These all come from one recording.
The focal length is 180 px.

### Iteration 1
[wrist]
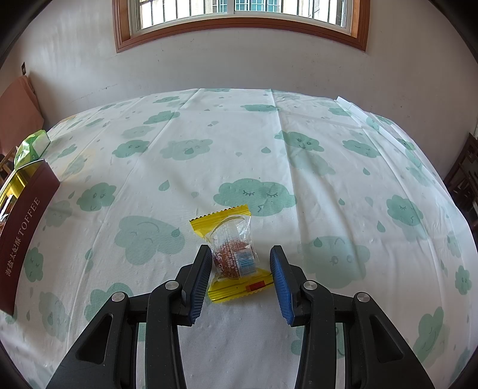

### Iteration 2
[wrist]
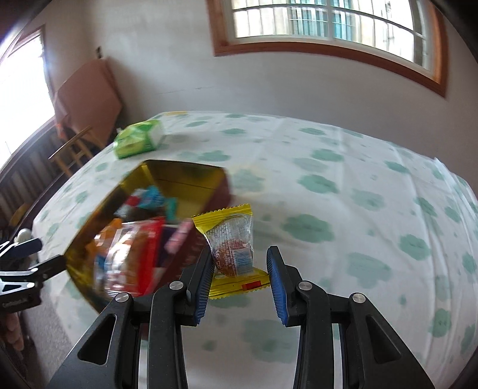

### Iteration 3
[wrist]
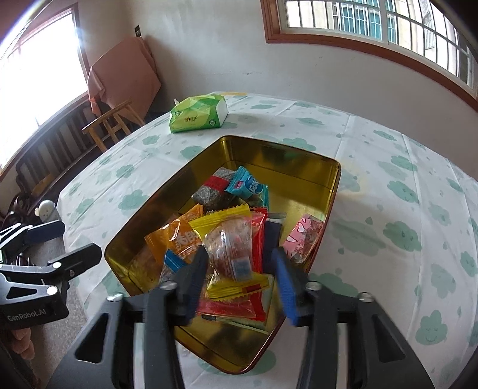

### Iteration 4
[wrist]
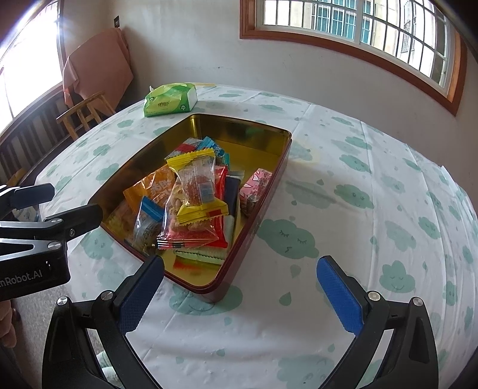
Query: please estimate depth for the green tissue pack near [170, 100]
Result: 38.6 centimeters
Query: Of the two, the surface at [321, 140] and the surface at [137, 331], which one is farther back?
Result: the surface at [321, 140]
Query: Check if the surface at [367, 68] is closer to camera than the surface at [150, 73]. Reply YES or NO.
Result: YES
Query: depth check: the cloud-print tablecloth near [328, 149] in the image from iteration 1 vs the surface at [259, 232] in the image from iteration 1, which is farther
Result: the cloud-print tablecloth near [328, 149] in the image from iteration 1
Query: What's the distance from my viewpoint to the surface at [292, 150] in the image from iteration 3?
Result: 22.4 centimeters
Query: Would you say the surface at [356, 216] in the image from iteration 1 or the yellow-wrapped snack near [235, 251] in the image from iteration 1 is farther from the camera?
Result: the surface at [356, 216] in the image from iteration 1
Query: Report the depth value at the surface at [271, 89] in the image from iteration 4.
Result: 108.5 centimeters
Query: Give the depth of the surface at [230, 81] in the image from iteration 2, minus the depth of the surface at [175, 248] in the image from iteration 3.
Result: 92.6 centimeters
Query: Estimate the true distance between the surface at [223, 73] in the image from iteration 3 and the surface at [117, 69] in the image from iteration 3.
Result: 127.7 centimeters
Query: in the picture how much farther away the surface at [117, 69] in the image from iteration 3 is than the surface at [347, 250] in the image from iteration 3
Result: 110.8 centimeters
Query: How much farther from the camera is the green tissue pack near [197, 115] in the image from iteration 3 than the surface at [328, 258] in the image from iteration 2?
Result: 18.9 centimeters
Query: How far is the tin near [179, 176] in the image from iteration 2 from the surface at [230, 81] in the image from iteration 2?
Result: 111.9 centimeters
